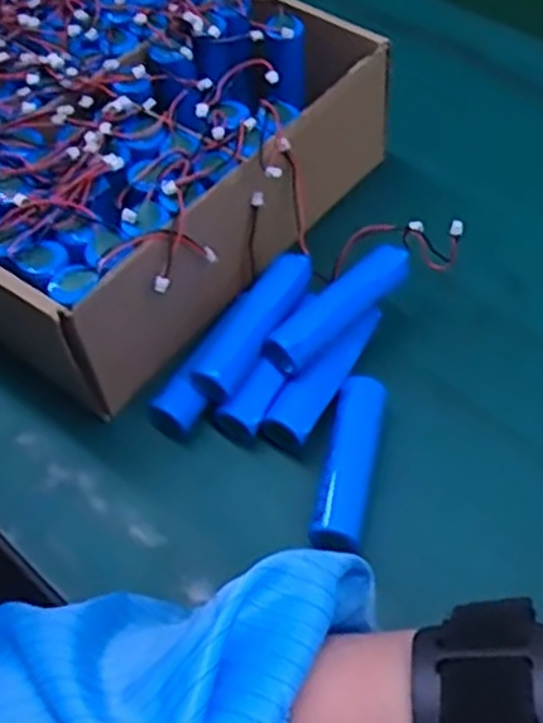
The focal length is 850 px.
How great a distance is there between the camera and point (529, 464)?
0.33 meters

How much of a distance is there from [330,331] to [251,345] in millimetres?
31

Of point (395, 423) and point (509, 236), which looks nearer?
point (395, 423)

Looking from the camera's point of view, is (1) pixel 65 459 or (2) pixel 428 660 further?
(1) pixel 65 459

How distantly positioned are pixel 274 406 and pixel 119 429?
0.07 m

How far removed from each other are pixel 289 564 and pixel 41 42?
0.898ft

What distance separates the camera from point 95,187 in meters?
0.33

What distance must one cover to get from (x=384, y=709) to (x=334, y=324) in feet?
0.51

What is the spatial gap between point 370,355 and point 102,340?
4.27 inches

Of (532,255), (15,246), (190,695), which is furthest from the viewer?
(532,255)

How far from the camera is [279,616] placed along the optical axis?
0.23 metres

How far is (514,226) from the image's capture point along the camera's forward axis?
0.40 metres

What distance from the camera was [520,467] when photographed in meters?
0.33

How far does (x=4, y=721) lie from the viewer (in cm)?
23.1

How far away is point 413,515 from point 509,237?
0.492ft

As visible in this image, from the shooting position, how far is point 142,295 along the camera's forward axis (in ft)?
1.06

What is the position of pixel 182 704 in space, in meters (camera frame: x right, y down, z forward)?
(-0.021, 0.080, 0.207)

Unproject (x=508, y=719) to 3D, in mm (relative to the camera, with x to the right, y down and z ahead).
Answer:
(56, 84, 203)

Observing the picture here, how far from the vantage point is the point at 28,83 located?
1.201 ft

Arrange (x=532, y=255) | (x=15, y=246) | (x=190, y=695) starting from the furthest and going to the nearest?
(x=532, y=255)
(x=15, y=246)
(x=190, y=695)

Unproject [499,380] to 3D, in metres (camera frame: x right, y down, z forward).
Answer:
(0.094, 0.008, 0.346)

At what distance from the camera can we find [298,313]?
337mm
